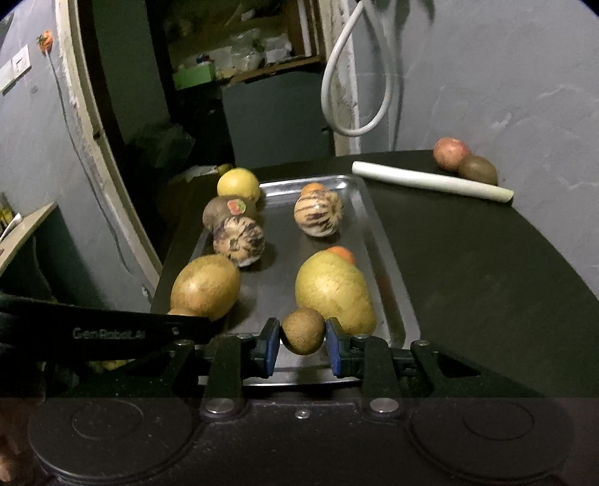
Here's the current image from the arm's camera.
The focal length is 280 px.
Q1. The surface at (422,31) — depth?
a. 38 centimetres b. 81 centimetres c. 18 centimetres d. 174 centimetres
A1. a. 38 centimetres

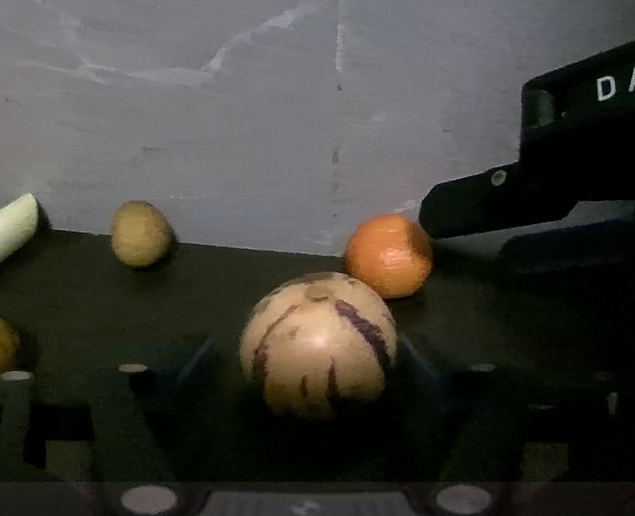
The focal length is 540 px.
Q2. The surface at (176,329) — depth?
a. 33 centimetres b. 20 centimetres c. 52 centimetres
A2. b. 20 centimetres

